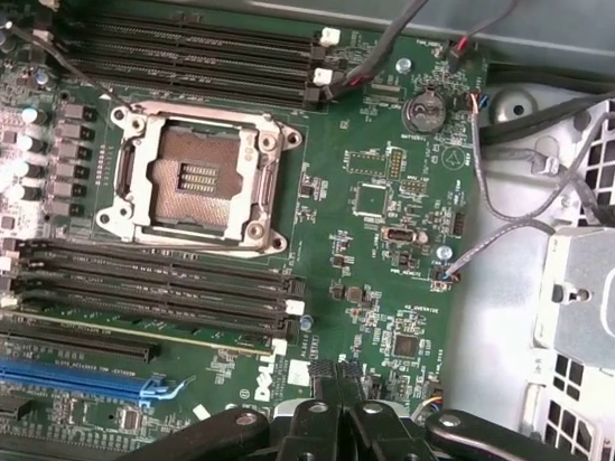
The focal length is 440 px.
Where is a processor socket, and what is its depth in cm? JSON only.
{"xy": [198, 167], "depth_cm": 23.5}
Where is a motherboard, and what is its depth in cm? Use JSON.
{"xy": [195, 229], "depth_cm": 23.6}
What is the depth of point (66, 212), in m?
0.234
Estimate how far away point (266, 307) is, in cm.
23.4
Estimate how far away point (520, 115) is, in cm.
24.7
